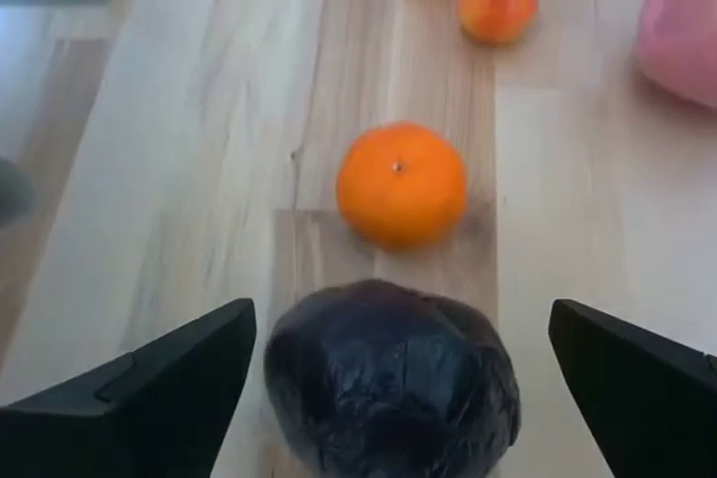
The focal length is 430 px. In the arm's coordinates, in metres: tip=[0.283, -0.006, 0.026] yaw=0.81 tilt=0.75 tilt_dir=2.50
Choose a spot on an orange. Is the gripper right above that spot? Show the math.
Orange: pixel (401, 185)
Spot straight below the gripper: (411, 318)
Offset right in the picture ≈ -0.002 m
Offset up in the picture ≈ 0.044 m
Picture right, in the arm's axes = (cos(yaw), sin(yaw)) = (cos(0.81), sin(0.81)) = (0.689, 0.724)
Picture up, in the arm's axes = (-sin(yaw), cos(yaw)) = (-0.724, 0.689)
Move = offset right × picture right + offset up × picture up = -0.002 × (0.689, 0.724) + 0.044 × (-0.724, 0.689) = (-0.033, 0.029) m
New position = tip + move = (0.283, -0.006) + (-0.033, 0.029) = (0.250, 0.023) m
Length of the move = √((-0.033)² + 0.029²) = 0.044 m
Lined up (within 0.02 m)? 0.044 ≥ 0.02, so no
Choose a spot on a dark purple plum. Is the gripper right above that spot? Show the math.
Dark purple plum: pixel (393, 379)
Spot straight below the gripper: (411, 318)
Offset right in the picture ≈ -0.004 m
Offset up in the picture ≈ -0.016 m
Picture right, in the arm's axes = (cos(yaw), sin(yaw)) = (cos(0.81), sin(0.81)) = (0.689, 0.724)
Picture up, in the arm's axes = (-sin(yaw), cos(yaw)) = (-0.724, 0.689)
Move = offset right × picture right + offset up × picture up = -0.004 × (0.689, 0.724) + (-0.016) × (-0.724, 0.689) = (0.009, -0.014) m
New position = tip + move = (0.283, -0.006) + (0.009, -0.014) = (0.292, -0.020) m
Length of the move = √(0.009² + (-0.014)²) = 0.017 m
Lined up (within 0.02 m)? 0.017 < 0.02, so yes
